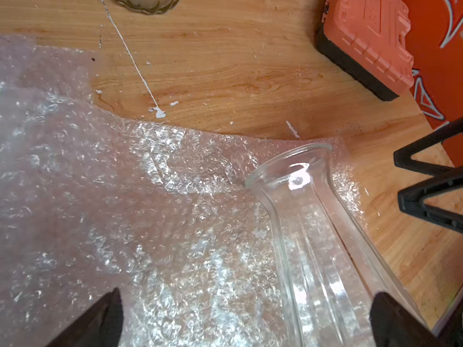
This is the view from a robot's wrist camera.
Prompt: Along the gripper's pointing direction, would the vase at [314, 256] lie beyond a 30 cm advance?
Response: no

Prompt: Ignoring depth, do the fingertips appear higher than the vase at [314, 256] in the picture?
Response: no

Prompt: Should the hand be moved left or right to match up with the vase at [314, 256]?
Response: right

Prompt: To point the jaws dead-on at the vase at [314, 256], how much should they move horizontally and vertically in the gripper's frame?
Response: right by 7.3 cm, then down by 13.0 cm

